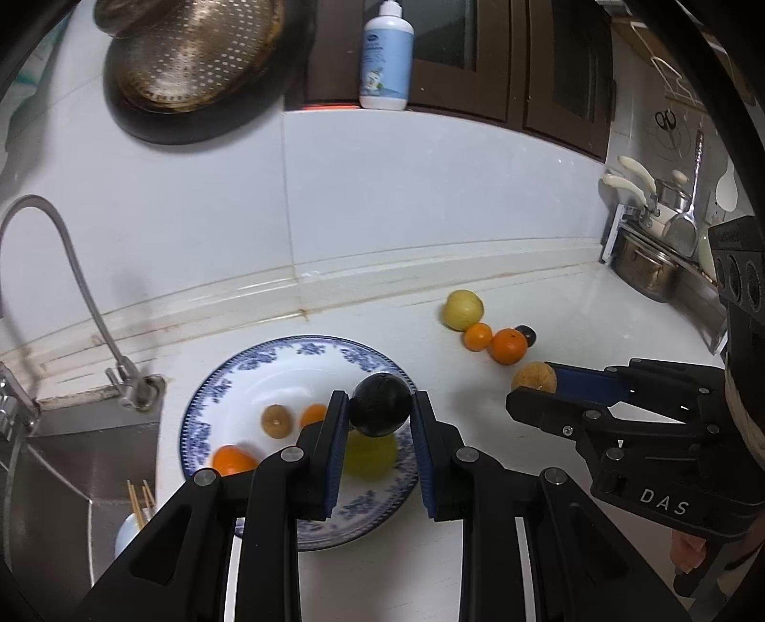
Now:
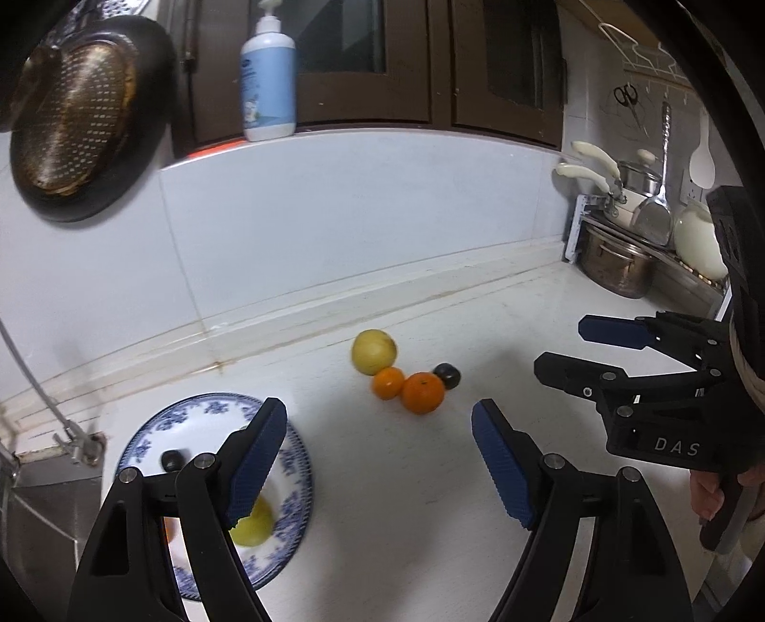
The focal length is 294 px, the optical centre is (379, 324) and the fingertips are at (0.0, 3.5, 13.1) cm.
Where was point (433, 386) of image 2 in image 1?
[520, 339]
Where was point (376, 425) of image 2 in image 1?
[466, 374]
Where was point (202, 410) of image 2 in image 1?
[295, 351]
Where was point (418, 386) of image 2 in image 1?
[507, 339]
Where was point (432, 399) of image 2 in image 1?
[518, 351]
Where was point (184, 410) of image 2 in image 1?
[273, 351]
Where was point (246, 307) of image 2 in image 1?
[340, 259]
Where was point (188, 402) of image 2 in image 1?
[276, 343]
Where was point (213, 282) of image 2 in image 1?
[314, 229]
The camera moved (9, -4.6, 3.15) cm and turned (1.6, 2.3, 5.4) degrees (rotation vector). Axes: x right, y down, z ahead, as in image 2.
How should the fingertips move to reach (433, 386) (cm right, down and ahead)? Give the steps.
Match in image 1: (520, 339)
Lens distortion: too large to triangulate
Depth by eye ≈ 26.5 cm
Right of the camera ≈ 5.1 cm
Down from the camera ≈ 5.7 cm
From the fingertips = (right, down, depth) − fingertips = (5.1, 5.7, 26.5) − (0.0, 3.5, 13.1) = (5.1, 2.2, 13.4) cm
Would closing now pinch that exact spot? no
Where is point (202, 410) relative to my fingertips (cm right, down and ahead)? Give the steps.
Match in image 1: (295, 351)
Lens distortion: too large to triangulate
Depth by eye ≈ 26.3 cm
Right of the camera ≈ -18.8 cm
Down from the camera ≈ 9.1 cm
From the fingertips = (right, down, depth) − fingertips = (-18.8, 9.1, 26.3) − (0.0, 3.5, 13.1) = (-18.8, 5.6, 13.2) cm
Would closing now pinch that exact spot? no
